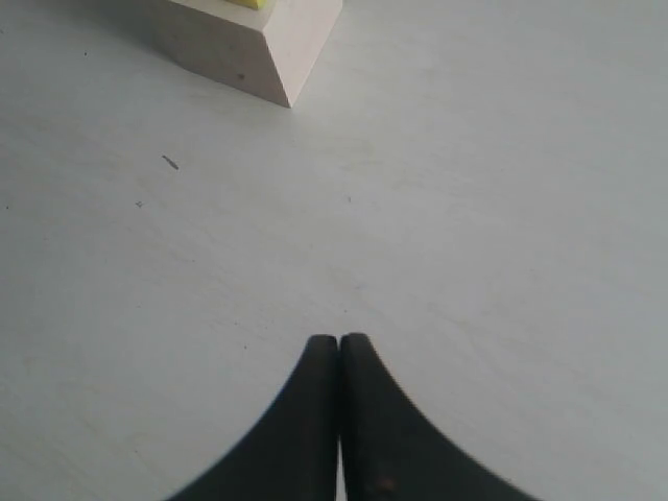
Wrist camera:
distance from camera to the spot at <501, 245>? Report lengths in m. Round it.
roughly 0.29 m
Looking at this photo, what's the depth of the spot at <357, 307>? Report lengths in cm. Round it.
roughly 29 cm
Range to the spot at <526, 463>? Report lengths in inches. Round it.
roughly 10 in
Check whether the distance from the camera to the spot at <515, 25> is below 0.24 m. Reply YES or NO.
NO
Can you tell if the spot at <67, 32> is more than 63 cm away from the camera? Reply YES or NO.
NO
